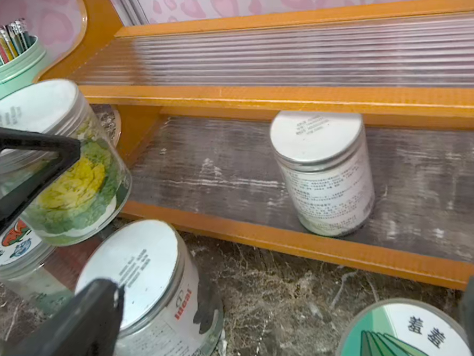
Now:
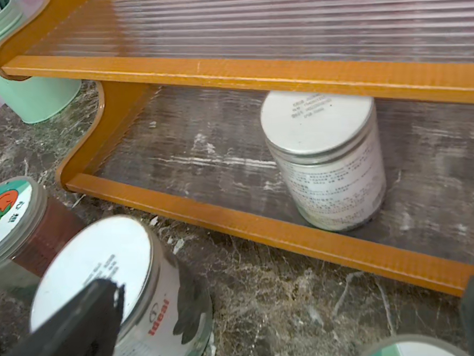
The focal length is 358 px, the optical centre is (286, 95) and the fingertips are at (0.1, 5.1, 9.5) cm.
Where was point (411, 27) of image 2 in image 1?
[394, 63]
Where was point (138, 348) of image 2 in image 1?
[165, 330]
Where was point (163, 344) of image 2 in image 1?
[185, 329]
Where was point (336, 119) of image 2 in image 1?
[333, 134]
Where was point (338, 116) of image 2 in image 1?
[334, 132]
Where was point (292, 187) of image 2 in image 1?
[295, 196]
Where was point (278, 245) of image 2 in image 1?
[282, 249]
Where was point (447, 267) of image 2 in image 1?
[427, 261]
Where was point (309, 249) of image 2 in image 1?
[310, 251]
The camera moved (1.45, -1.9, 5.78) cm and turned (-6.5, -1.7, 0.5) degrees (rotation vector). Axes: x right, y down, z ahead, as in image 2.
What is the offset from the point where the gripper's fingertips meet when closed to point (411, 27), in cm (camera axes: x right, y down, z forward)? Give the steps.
In image 1: (394, 63)
Lens distortion: small
With the camera's turn undone = (394, 63) rotated by (6.5, 1.7, -0.5) degrees = (407, 20)
Disparity in y = 20 - 27 = -7 px, too small to triangulate
Estimated depth ≈ 23.6 cm
Right of the camera ≈ 8.3 cm
Down from the camera ≈ -4.1 cm
From the fingertips = (right, down, depth) - fingertips = (8.3, -4.1, 23.6) - (0.1, 5.1, 9.5) = (8.2, -9.2, 14.1) cm
Would closing now pinch that exact spot? no
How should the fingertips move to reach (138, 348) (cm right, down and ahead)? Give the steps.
In image 1: (165, 330)
Lens distortion: small
With the camera's turn undone = (165, 330) rotated by (6.5, 1.7, -0.5) degrees = (186, 275)
Disparity in y = 275 - 348 = -73 px
Pixels from centre = 275 - 95 = 180 px
Depth = (focal length · move down - pixels from centre · move ahead) / disparity = (358 · (-1.9) - 180 · 5.78) / (-73) = (-680.2 - 1040.4) / (-73) = -1720.6 / (-73) = 23.6 cm
Right of the camera ≈ -9.8 cm
Down from the camera ≈ 15.6 cm
From the fingertips = (right, down, depth) - fingertips = (-9.8, 15.6, 23.6) - (0.1, 5.1, 9.5) = (-9.9, 10.5, 14.1) cm
Would closing now pinch that exact spot? no
